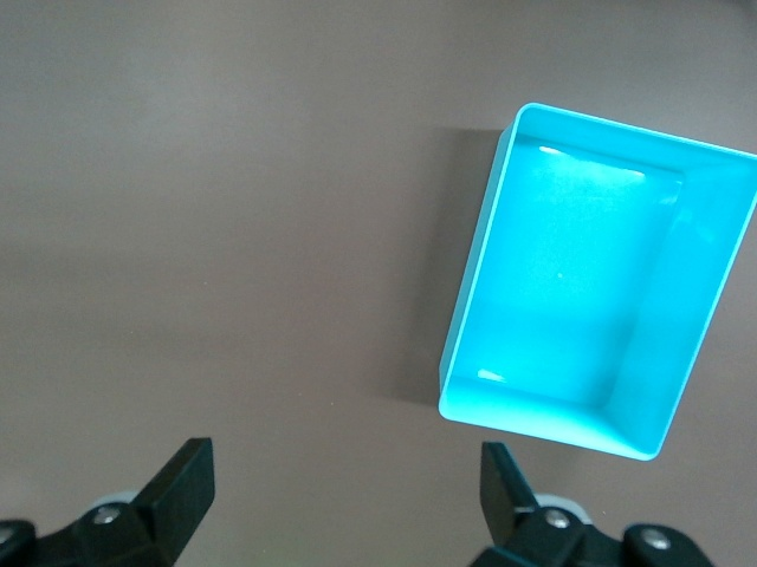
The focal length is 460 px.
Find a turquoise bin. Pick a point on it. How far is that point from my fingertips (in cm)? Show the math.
Where the fingertips would meet: pixel (351, 451), depth ≈ 16.4 cm
Turquoise bin: pixel (610, 229), depth ≈ 53.4 cm
Forward = object depth - fingertip depth = 53.4 - 16.4 = 37.0 cm
Right of the fingertips ≈ 28.0 cm
Down from the fingertips ≈ -12.5 cm
Total distance = √(forward² + right² + down²) = √(37.0² + 28.0² + (-12.5)²) = 48.1 cm
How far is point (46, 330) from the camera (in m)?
0.57
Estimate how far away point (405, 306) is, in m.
0.56
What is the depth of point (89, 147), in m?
0.52
